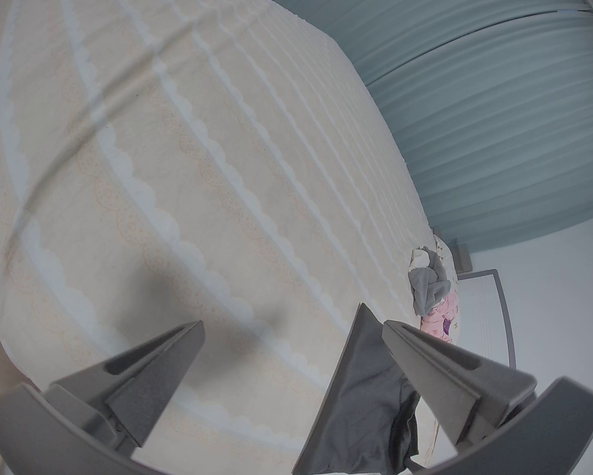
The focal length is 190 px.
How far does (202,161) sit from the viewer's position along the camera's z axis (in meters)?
0.15

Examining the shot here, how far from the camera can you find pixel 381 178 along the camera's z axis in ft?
1.72

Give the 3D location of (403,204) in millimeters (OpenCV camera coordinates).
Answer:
(400, -121, 668)

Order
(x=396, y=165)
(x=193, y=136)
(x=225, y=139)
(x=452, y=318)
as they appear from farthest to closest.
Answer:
(x=396, y=165) → (x=452, y=318) → (x=225, y=139) → (x=193, y=136)

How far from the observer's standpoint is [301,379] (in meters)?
0.17

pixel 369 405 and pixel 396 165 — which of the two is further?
pixel 396 165

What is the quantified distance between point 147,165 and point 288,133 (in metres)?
0.19

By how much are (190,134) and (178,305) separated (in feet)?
0.46

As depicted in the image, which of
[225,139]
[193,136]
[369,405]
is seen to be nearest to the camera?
[193,136]

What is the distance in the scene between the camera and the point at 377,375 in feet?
0.83

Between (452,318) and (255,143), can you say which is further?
(452,318)

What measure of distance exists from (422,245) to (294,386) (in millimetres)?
829

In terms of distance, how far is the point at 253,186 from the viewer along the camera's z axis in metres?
0.18

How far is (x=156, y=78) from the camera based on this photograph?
0.12m

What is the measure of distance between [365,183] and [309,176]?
0.674 feet

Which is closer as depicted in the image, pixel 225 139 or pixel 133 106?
pixel 133 106

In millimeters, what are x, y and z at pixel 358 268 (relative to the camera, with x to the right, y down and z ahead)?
(98, 49, 299)

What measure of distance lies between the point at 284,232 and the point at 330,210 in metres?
0.10

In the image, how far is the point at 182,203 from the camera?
0.13 meters

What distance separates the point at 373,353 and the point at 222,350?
229 millimetres

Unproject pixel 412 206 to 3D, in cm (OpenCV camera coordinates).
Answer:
(55.0, -14.4, 83.4)

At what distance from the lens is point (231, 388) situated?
123 mm

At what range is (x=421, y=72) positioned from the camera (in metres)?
0.91
